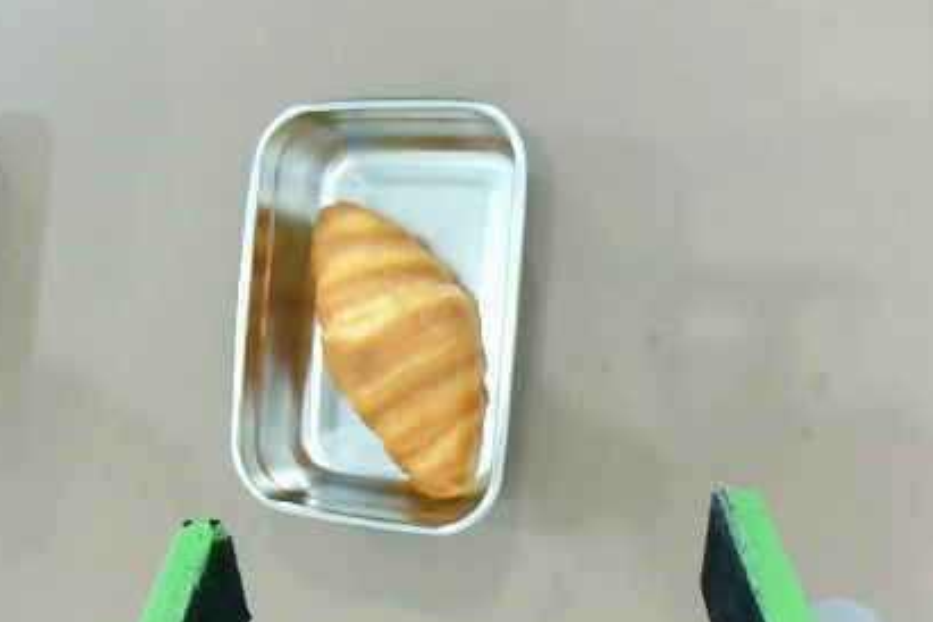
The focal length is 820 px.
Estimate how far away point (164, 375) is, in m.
0.438
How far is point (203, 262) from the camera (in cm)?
43.1
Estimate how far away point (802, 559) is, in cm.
34.4
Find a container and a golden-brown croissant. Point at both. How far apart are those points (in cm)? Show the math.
Container: at (439, 169), depth ≈ 39.2 cm
Golden-brown croissant: at (398, 318), depth ≈ 34.8 cm
Difference in the image plane ≈ 7.5 cm
Depth difference = 39.2 − 34.8 = 4.4 cm
Total distance = √(difference in the image plane² + depth difference²) = √(7.5² + 4.4²) = 8.7 cm
